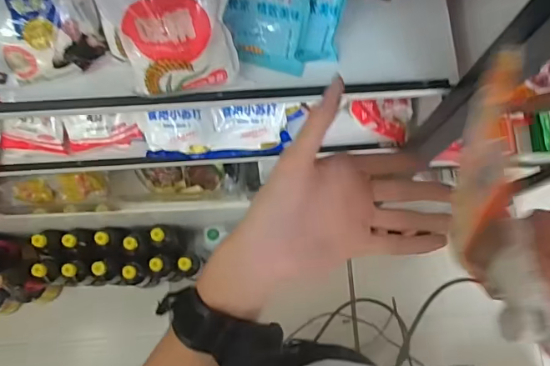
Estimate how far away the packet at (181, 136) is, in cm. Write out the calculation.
Edge pixels: (142, 132), (213, 132)
Real span ≈ 12.2 cm
Span in the image = 213 − 142 = 71 px
Focal length ≈ 470 px
Depth = focal length × real span / span in the image = 470 × 12.2 / 71 = 80.8 cm
